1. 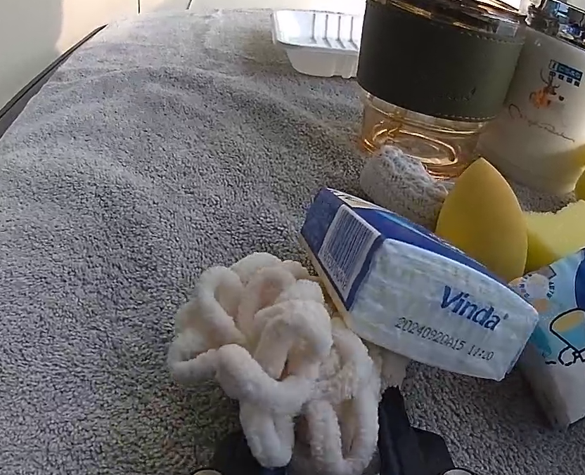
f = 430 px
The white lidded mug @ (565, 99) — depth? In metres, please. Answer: That's 0.206 m.
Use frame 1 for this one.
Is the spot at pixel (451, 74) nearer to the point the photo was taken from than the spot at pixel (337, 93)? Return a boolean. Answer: true
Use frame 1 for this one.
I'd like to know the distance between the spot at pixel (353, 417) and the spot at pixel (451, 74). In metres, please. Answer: It comes to 0.170 m.
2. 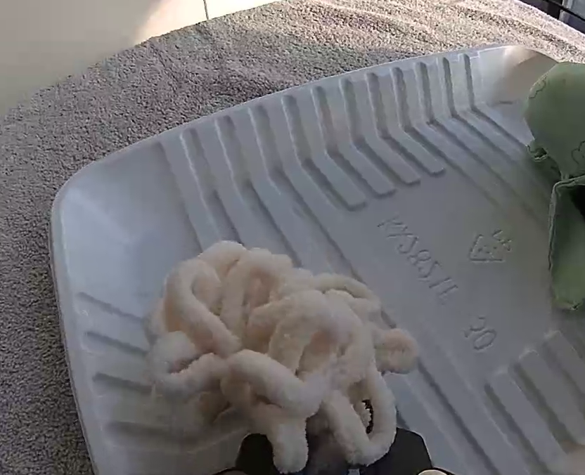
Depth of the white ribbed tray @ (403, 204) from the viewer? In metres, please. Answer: Depth: 0.177 m.
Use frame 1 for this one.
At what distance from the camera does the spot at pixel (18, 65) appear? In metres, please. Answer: Roughly 0.690 m.
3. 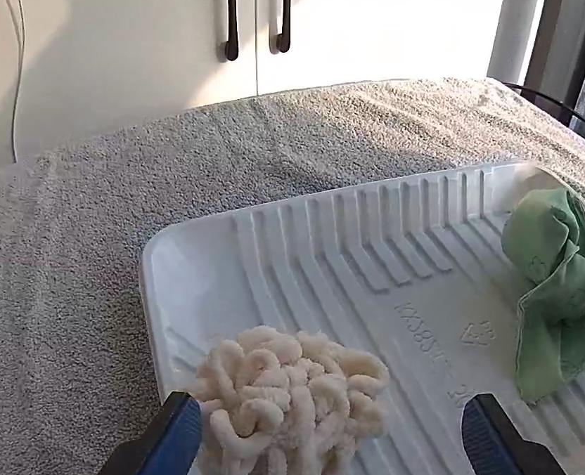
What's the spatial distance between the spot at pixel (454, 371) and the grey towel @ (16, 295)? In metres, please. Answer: Around 0.250 m, point to point.
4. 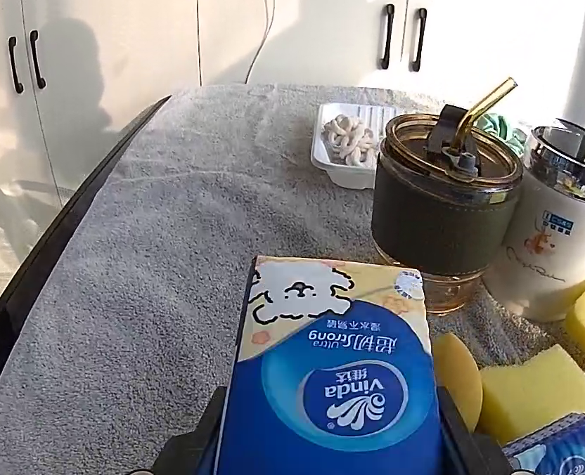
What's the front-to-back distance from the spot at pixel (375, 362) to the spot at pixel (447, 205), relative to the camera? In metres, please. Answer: By about 0.119 m.
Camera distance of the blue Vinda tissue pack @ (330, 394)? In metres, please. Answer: It's roughly 0.093 m from the lens.
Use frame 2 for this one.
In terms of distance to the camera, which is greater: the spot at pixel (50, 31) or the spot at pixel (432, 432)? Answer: The spot at pixel (50, 31).
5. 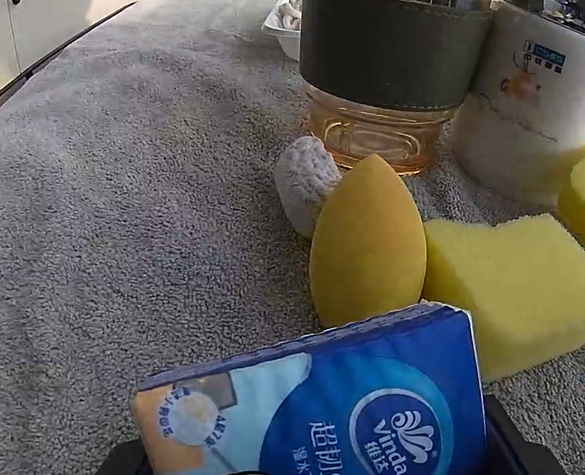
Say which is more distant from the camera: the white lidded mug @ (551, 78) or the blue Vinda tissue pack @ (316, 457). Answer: Farther: the white lidded mug
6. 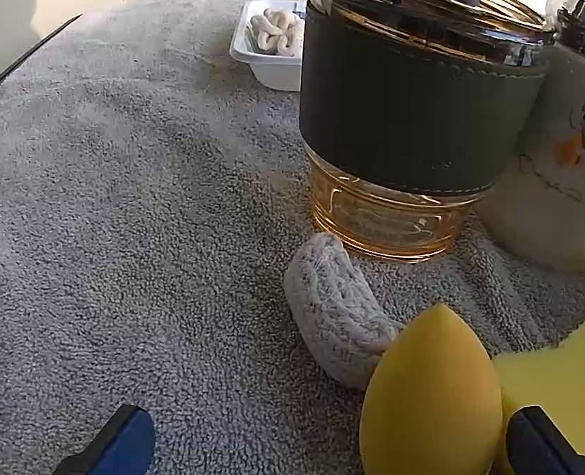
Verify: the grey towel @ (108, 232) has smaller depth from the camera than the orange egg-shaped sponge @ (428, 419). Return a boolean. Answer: false
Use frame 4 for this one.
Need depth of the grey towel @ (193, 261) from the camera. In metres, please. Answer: That's 0.324 m.
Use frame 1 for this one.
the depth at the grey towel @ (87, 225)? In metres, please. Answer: 0.190 m.
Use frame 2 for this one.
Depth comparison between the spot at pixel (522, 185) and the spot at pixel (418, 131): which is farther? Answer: That's the spot at pixel (418, 131).
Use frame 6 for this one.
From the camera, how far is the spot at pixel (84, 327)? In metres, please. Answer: Approximately 0.143 m.
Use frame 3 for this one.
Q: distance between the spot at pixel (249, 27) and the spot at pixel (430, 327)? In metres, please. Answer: Around 0.385 m, point to point.
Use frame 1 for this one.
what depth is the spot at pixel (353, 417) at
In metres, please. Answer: Roughly 0.091 m.
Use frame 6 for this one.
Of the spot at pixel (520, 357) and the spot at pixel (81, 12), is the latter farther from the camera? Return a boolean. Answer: true
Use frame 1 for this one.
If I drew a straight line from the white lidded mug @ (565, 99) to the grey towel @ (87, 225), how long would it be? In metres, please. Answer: It's about 0.263 m.
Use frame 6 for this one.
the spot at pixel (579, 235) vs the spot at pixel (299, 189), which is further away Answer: The spot at pixel (299, 189) is more distant.
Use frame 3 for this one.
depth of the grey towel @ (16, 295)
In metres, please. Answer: Around 0.224 m.
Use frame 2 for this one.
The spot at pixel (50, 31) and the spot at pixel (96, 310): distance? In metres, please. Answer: Just about 0.357 m.
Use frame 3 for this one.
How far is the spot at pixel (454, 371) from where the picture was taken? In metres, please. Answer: Around 0.187 m.
